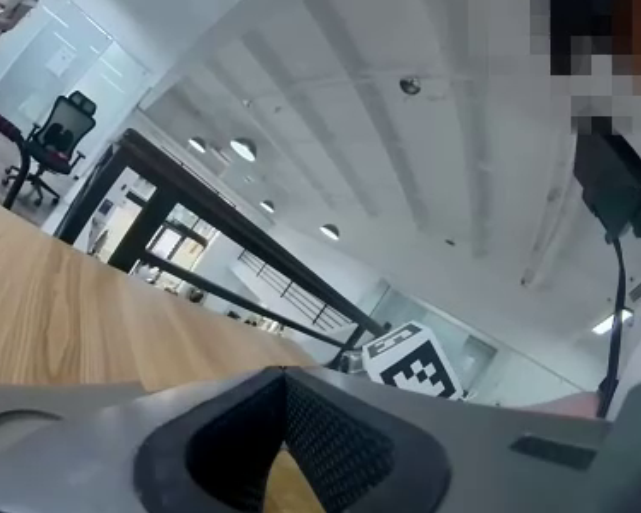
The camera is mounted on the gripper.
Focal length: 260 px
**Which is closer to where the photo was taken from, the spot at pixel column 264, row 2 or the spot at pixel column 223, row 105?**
The closer one is the spot at pixel column 264, row 2.

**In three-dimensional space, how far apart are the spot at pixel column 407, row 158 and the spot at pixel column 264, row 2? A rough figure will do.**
That's roughly 3.6 metres.

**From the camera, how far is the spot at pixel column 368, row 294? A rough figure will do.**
Around 7.1 metres.

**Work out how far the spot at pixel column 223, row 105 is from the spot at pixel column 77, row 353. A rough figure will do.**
They're about 6.6 metres apart.

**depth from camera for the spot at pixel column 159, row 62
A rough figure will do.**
The spot at pixel column 159, row 62 sits about 3.4 metres away.

